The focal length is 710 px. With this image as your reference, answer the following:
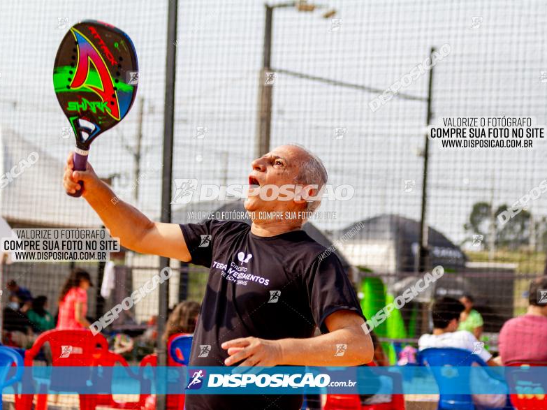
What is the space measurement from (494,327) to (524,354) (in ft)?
11.4

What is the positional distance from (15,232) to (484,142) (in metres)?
3.80

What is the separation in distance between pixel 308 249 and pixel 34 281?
22.8 ft

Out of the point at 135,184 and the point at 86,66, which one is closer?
the point at 86,66

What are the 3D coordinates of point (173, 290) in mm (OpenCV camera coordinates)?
(-925, 789, 6570)

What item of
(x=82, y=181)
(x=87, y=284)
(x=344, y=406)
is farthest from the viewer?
(x=87, y=284)

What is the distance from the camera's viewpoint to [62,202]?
23.9ft

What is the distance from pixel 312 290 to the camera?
261 centimetres

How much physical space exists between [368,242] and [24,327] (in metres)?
4.31

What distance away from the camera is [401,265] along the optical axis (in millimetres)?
10016

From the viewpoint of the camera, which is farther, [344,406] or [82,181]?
[344,406]

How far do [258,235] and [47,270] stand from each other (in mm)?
6938

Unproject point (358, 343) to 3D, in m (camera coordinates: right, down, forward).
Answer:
(0.28, 0.46, 2.36)

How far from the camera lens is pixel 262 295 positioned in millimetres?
2744

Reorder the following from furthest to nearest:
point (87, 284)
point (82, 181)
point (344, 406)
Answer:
point (87, 284)
point (344, 406)
point (82, 181)

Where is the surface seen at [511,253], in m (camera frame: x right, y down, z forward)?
(2.96, 0.60, 8.84)

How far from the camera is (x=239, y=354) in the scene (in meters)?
2.07

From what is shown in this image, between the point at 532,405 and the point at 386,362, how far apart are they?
139 centimetres

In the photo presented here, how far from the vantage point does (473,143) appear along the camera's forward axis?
221 inches

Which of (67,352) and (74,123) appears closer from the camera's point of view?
(74,123)

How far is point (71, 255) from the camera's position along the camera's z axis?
18.1 feet

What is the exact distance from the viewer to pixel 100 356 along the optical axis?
499cm

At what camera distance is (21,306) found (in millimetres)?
10218
